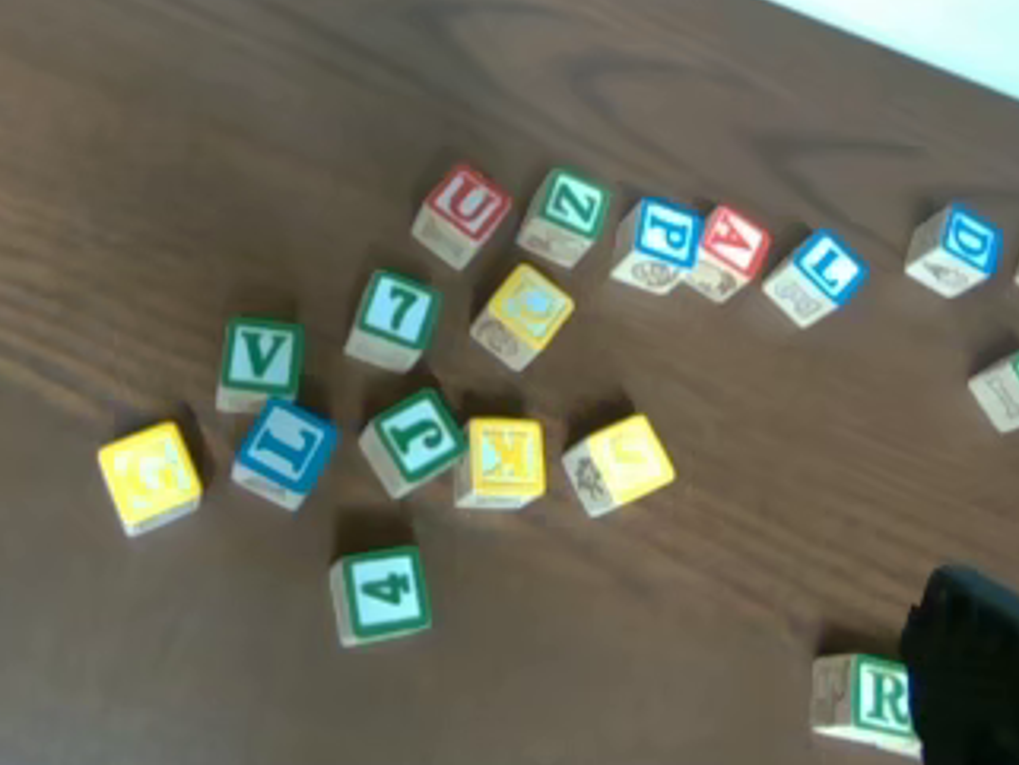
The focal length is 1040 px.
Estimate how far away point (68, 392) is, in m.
0.41
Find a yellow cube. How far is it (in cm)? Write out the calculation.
Location: (499, 471)
Opposite edges: (499, 420), (499, 506)
Size in the image = 506 - 420 = 86 px
True size ≈ 3.4 cm
Depth = focal length × true size / size in the image = 1040 × 3.4 / 86 = 41.1 cm
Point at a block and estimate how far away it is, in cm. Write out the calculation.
Location: (147, 465)
Opposite edges: (133, 433), (168, 522)
Size in the image = √((168 - 133)² + (522 - 433)²) = 96 px
True size ≈ 3.5 cm
Depth = focal length × true size / size in the image = 1040 × 3.5 / 96 = 37.9 cm
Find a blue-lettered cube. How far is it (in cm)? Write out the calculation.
Location: (811, 287)
Opposite edges: (785, 312), (848, 249)
Size in the image = √((848 - 785)² + (312 - 249)²) = 89 px
True size ≈ 4.2 cm
Depth = focal length × true size / size in the image = 1040 × 4.2 / 89 = 49.1 cm
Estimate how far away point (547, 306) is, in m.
0.45
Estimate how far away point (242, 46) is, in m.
0.50
